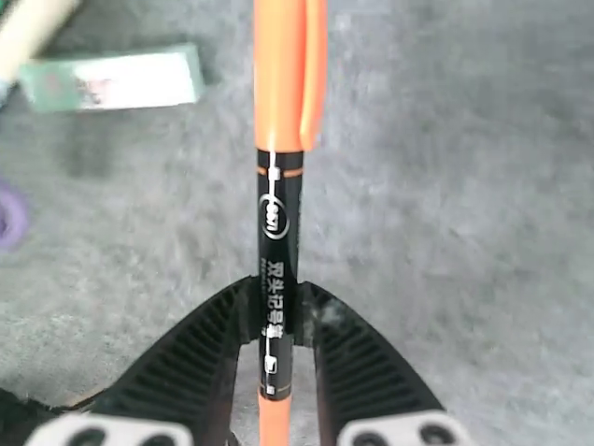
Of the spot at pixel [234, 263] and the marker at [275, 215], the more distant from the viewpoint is the spot at pixel [234, 263].
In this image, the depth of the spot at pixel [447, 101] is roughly 149 millimetres.
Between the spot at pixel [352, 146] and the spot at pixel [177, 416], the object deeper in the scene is the spot at pixel [352, 146].
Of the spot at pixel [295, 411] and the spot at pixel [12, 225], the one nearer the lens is the spot at pixel [12, 225].
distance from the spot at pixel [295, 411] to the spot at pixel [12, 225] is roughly 180 millimetres
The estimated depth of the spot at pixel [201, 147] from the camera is 169 millimetres.
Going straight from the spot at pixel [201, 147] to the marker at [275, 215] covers 73 millimetres.
